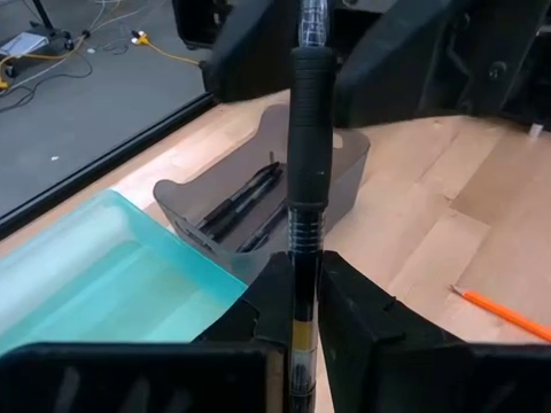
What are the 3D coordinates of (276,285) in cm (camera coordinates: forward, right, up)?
(8.3, 0.0, -1.8)

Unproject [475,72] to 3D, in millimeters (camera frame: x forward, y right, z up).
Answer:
(117, 62, 42)

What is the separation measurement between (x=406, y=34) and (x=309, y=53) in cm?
2.0

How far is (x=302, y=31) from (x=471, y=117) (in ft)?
1.779

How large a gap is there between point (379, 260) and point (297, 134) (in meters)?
0.318

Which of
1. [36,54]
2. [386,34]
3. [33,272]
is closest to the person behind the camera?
[386,34]

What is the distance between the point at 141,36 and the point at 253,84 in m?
3.505

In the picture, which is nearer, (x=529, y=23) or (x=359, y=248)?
(x=529, y=23)

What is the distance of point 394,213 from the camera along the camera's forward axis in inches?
16.69

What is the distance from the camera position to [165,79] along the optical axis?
2574mm

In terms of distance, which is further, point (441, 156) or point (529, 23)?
point (441, 156)

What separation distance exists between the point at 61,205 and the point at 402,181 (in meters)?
0.432

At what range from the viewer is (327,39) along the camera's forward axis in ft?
0.272

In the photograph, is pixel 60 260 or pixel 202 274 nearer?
pixel 202 274

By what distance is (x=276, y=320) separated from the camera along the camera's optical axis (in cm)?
6.6

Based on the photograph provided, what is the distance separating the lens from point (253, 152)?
456 mm

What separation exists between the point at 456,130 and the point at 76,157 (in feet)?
6.618

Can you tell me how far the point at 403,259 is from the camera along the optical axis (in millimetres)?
379

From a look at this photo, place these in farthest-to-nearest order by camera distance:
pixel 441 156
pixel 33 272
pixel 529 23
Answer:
pixel 441 156 → pixel 33 272 → pixel 529 23

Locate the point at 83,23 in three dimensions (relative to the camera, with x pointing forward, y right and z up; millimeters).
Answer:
(3423, -1814, 1726)

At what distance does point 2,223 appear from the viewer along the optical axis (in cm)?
43.3

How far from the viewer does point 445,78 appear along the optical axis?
0.105m

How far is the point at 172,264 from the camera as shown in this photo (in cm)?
38.6
